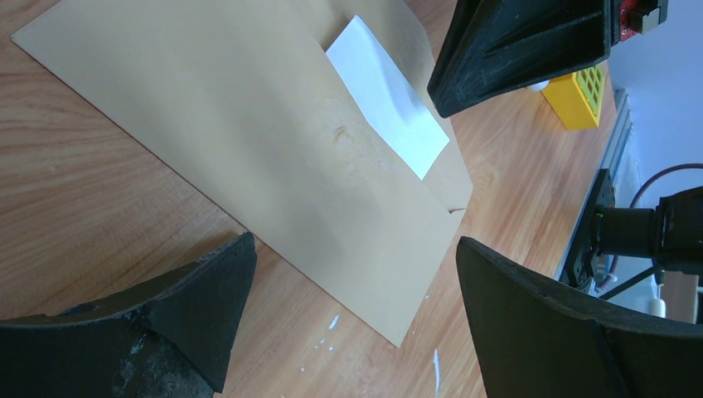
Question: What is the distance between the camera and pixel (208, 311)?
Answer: 10.3 cm

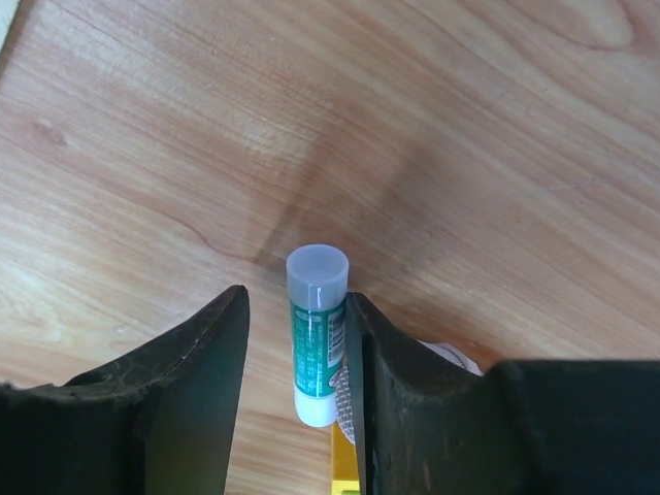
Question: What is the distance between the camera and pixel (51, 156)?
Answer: 12.8 cm

